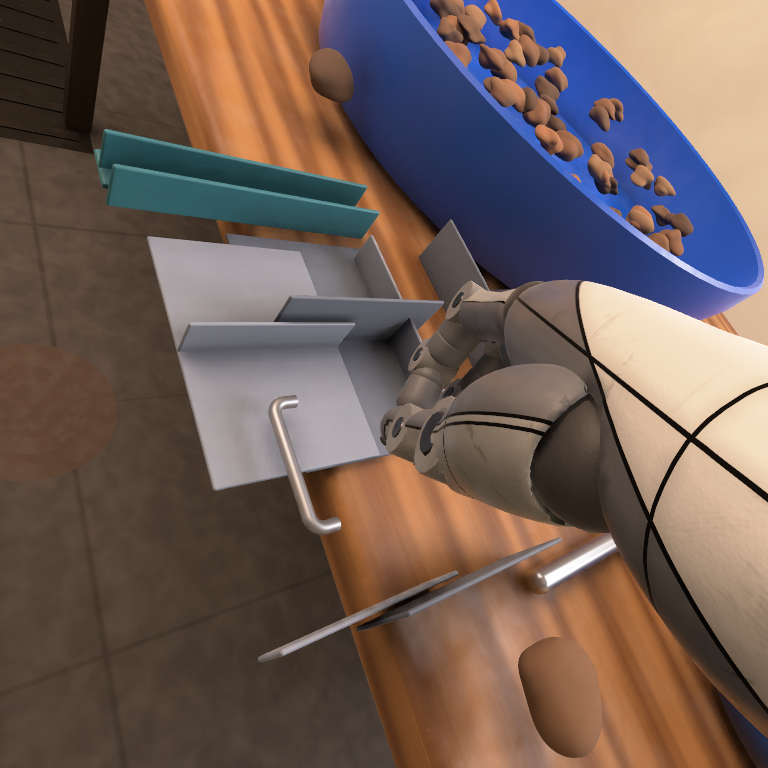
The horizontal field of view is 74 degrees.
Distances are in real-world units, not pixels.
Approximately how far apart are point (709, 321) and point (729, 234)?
0.169 meters

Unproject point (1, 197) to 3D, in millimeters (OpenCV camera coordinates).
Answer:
(-833, -406, 1099)

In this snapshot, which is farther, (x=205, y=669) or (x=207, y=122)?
(x=205, y=669)

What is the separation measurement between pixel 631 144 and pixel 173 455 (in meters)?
1.105

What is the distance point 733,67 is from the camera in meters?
1.714

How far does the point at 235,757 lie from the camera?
82.4 centimetres

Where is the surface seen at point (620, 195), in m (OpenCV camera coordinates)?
(0.467, -0.372, 0.996)

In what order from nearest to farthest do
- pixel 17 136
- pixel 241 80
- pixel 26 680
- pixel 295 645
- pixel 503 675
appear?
pixel 295 645
pixel 503 675
pixel 241 80
pixel 26 680
pixel 17 136

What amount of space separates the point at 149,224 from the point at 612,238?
1.164m

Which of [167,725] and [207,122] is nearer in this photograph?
[207,122]

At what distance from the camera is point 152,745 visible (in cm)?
77.7

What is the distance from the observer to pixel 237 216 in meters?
0.399

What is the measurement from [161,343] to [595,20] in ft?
7.093

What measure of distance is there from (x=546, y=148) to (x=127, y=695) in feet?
3.260

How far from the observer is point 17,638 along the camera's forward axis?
2.480 ft

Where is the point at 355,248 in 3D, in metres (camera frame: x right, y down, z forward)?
(-0.026, -0.126, 0.467)

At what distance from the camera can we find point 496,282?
0.582 metres

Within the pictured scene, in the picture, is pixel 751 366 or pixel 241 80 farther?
pixel 241 80

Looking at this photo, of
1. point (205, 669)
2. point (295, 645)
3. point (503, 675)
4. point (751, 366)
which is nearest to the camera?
point (751, 366)

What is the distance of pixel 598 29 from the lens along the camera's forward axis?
205.4 centimetres

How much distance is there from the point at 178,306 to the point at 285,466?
131 mm

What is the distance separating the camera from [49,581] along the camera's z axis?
810mm

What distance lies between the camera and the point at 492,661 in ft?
1.078
